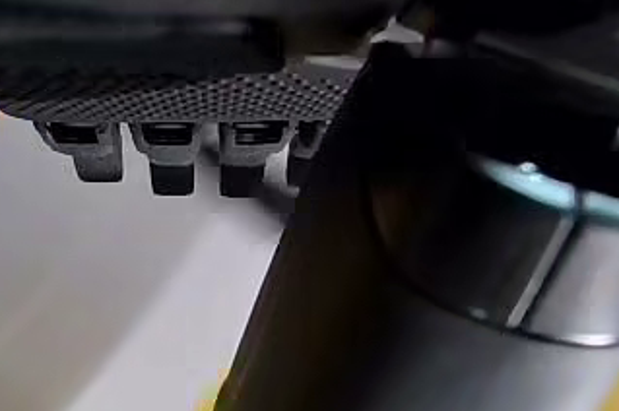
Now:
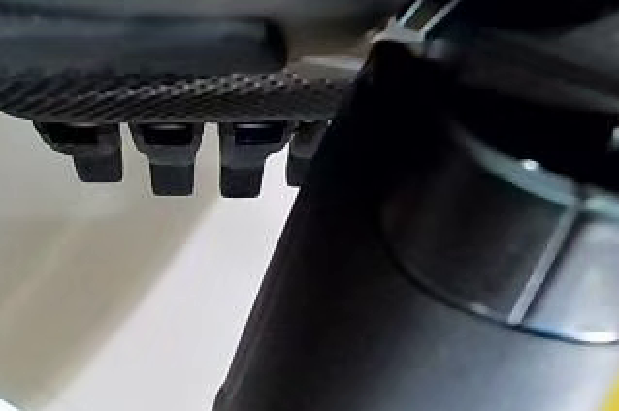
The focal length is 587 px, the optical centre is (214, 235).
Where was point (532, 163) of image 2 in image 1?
on the gripper
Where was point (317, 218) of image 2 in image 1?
on the gripper
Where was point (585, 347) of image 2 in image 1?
on the gripper
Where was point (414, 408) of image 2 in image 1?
moved
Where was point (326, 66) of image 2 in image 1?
on the gripper
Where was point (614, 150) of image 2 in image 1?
on the gripper
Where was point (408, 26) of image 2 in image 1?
on the gripper
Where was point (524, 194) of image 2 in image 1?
on the gripper
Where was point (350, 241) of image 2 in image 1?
on the gripper
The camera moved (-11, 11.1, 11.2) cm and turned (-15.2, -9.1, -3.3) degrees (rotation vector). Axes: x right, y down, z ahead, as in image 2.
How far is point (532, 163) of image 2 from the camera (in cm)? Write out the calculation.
In image 1: it moves with the camera, so can't triangulate
Depth ~ 5.2 cm
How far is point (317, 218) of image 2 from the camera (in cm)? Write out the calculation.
In image 1: it moves with the camera, so can't triangulate
Depth ~ 6.5 cm
